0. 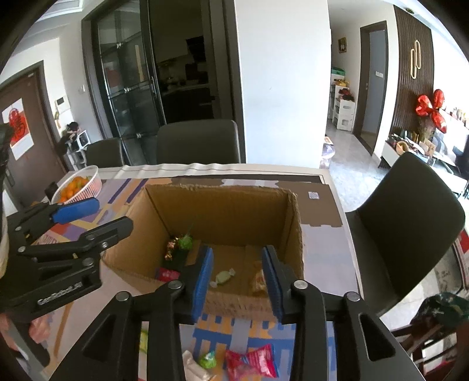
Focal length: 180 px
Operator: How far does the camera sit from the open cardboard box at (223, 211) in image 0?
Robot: approximately 28.0cm
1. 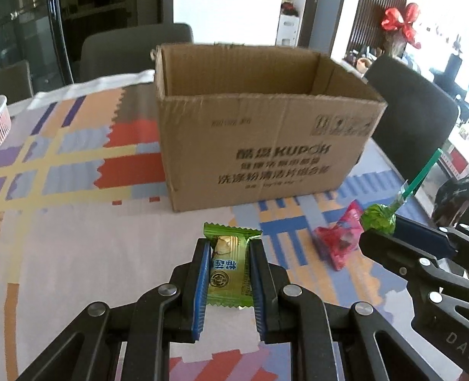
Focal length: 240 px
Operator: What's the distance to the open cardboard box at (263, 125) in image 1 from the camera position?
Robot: approximately 19.5cm
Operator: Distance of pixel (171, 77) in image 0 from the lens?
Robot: approximately 283.4cm
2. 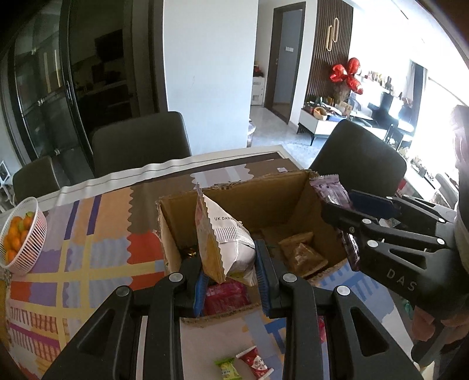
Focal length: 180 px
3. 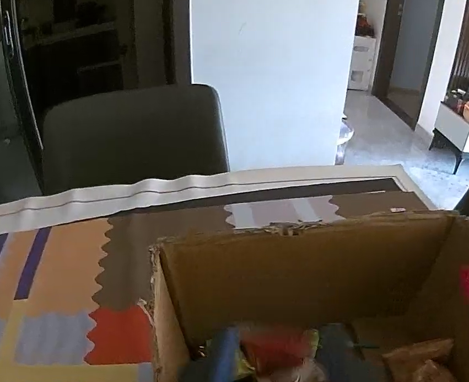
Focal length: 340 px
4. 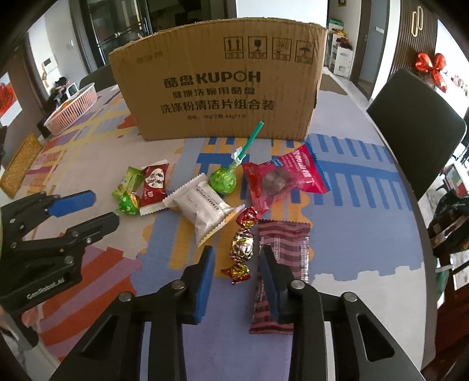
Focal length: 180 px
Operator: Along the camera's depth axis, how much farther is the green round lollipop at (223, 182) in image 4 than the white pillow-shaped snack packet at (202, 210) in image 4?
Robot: approximately 2.3cm
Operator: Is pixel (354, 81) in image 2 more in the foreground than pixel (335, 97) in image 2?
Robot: yes
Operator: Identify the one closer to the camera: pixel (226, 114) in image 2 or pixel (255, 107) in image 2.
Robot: pixel (226, 114) in image 2
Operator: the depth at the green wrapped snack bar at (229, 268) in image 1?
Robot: approximately 11.3cm
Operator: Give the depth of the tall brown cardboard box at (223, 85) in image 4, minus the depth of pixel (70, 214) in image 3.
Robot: -33.4cm
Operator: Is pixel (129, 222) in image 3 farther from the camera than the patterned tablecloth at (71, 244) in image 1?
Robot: yes
